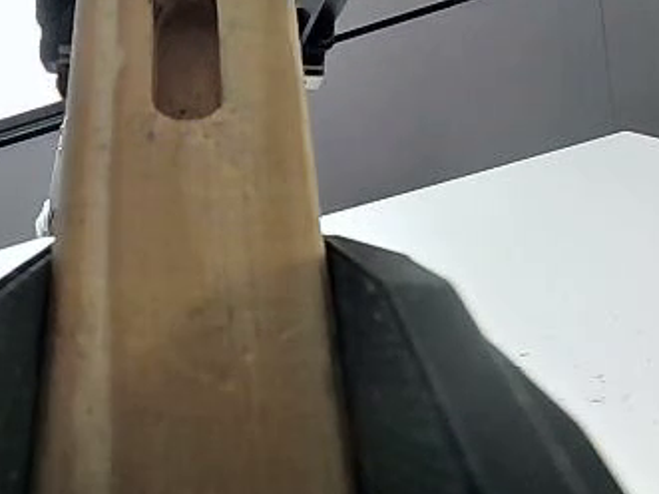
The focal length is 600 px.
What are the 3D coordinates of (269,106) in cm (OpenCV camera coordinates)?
(-1.0, -2.3, 9.8)

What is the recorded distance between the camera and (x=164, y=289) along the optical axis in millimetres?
83

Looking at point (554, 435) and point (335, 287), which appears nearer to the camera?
point (554, 435)

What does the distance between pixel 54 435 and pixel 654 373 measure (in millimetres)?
499

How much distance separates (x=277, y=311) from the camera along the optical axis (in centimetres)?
8.5

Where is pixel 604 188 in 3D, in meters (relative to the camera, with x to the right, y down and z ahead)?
(0.325, -0.074, 0.820)

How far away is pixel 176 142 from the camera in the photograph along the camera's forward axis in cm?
9.2

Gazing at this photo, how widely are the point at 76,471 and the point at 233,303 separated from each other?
0.029 m

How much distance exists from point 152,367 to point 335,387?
25mm

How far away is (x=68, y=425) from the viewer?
0.075m

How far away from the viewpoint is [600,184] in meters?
0.834

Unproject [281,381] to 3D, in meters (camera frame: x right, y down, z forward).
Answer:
(-0.007, 0.018, 0.081)

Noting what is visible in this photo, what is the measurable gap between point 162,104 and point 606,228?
0.699 m

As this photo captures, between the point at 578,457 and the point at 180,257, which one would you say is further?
the point at 180,257

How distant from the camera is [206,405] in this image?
3.09 inches

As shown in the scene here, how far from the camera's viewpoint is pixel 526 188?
0.875 metres

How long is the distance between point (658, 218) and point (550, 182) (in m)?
0.178

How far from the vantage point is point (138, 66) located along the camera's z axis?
0.096m

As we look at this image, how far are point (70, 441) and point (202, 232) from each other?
3.3 centimetres

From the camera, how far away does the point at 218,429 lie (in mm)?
78
